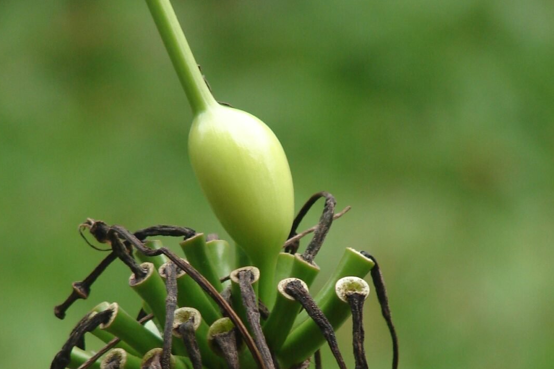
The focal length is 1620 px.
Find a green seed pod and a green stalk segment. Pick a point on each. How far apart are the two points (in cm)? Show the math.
Green seed pod: pixel (243, 180), depth ~ 32.1 cm
Green stalk segment: pixel (163, 14), depth ~ 32.6 cm
Difference in the image plane ~ 3.7 cm
Depth difference = 32.6 - 32.1 = 0.5 cm
Total distance = sqrt(difference in the image plane**2 + depth difference**2) = sqrt(3.7**2 + 0.5**2) = 3.7 cm
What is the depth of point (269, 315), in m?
0.323
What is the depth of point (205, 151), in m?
0.323
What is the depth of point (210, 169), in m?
0.322
